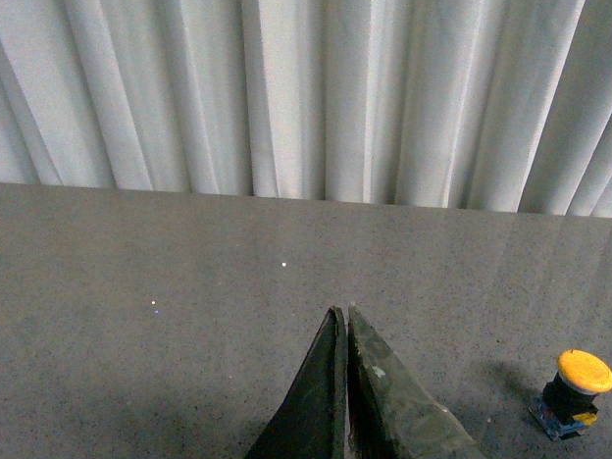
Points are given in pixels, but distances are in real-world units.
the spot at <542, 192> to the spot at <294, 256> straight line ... 44.6 cm
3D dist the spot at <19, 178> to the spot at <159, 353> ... 64.2 cm
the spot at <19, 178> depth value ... 80.6 cm
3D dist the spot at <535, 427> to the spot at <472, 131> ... 46.9 cm
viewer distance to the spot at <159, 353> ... 40.3 cm
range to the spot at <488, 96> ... 61.6 cm
